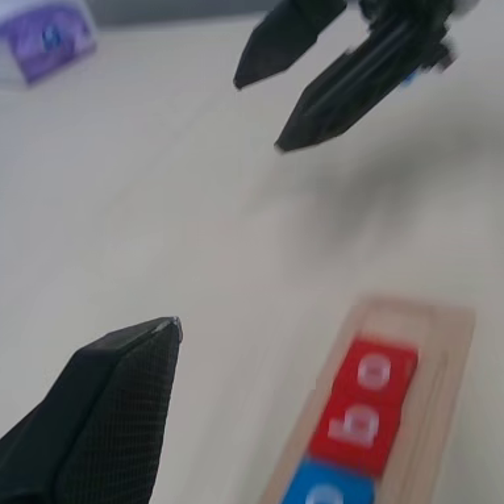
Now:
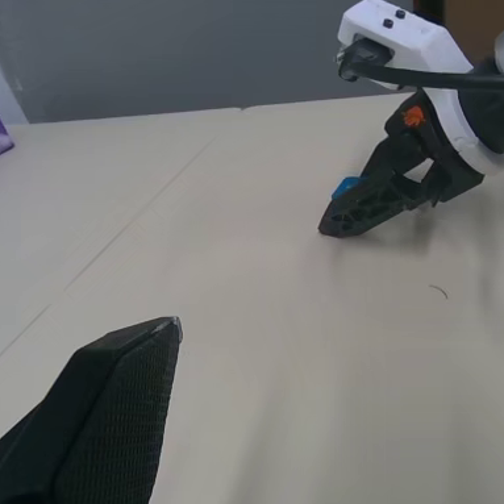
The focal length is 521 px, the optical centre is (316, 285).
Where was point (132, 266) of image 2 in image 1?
[223, 124]
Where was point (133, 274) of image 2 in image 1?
[226, 129]
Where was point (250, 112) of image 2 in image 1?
hidden
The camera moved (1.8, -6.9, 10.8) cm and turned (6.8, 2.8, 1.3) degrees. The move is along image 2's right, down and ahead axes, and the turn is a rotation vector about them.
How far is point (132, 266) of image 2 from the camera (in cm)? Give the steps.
In image 1: (223, 124)
Lens distortion: small
With the camera's turn undone = (223, 124) rotated by (-6.8, -2.8, -1.3) degrees = (197, 191)
Disparity in y = 191 - 266 = -75 px
Pixels from centre = 191 - 285 = -94 px
Depth = (focal length * move down - pixels from centre * move ahead) / disparity = (521 * (-6.9) - (-94) * 10.8) / (-75) = (-3594.9 - (-1015.2)) / (-75) = -2579.7 / (-75) = 34.4 cm
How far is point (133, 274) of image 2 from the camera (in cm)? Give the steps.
In image 1: (226, 129)
Lens distortion: small
With the camera's turn undone = (226, 129) rotated by (-6.8, -2.8, -1.3) degrees = (200, 196)
Disparity in y = 196 - 274 = -78 px
Pixels from centre = 196 - 285 = -89 px
Depth = (focal length * move down - pixels from centre * move ahead) / disparity = (521 * (-6.9) - (-89) * 10.8) / (-78) = (-3594.9 - (-961.2)) / (-78) = -2633.7 / (-78) = 33.8 cm
